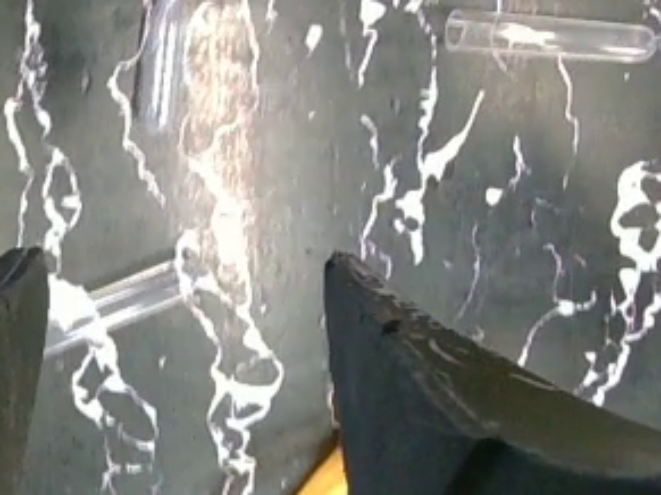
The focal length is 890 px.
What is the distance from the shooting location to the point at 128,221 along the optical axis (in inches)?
11.37

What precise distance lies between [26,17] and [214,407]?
0.15 meters

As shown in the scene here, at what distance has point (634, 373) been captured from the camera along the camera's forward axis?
1.242 ft

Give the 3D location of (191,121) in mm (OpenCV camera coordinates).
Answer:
(-45, -41, 284)

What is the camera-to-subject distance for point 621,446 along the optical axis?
0.08 m

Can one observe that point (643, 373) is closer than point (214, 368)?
No

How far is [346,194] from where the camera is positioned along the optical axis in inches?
12.24

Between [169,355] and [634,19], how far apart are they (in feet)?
0.66

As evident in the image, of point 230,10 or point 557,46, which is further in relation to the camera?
point 557,46

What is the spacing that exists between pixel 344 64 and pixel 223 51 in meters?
0.04

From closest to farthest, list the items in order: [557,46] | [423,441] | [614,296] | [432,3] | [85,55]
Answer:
[423,441], [85,55], [432,3], [557,46], [614,296]

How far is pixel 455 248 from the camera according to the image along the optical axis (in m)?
0.33

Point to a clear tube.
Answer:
(550, 32)

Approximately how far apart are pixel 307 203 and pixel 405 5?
74mm

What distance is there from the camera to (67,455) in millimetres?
311

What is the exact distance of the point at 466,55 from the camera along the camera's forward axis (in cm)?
30.7

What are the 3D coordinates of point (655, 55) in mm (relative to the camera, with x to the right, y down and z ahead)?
(115, -69, 331)

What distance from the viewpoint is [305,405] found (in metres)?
0.34
